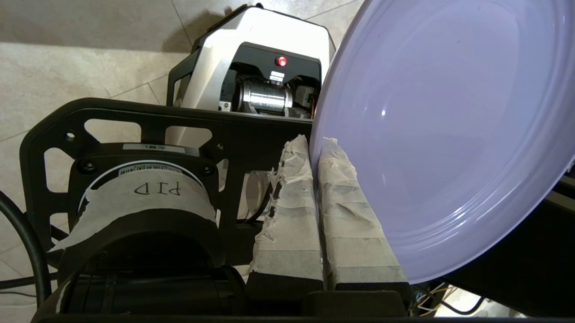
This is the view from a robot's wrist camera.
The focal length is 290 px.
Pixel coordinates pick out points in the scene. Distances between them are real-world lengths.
[request] distance pixel 262,82 and pixel 117,72
Tell me briefly.
[reply] The straight-line distance between pixel 262,82 and pixel 117,72 is 45.2 cm.
[request] distance pixel 144,52 and pixel 231,131
Tell me briefly.
[reply] The straight-line distance between pixel 144,52 and pixel 231,131 is 83.7 cm.
[request] distance pixel 161,33 and pixel 230,72
Tell me briefly.
[reply] The straight-line distance between pixel 161,33 and pixel 230,72 is 28.5 cm.
[request] What is the range offset of pixel 126,56 behind pixel 231,131? Answer in a sentence.
[reply] The depth gap between pixel 231,131 and the farther pixel 126,56 is 64.3 cm.
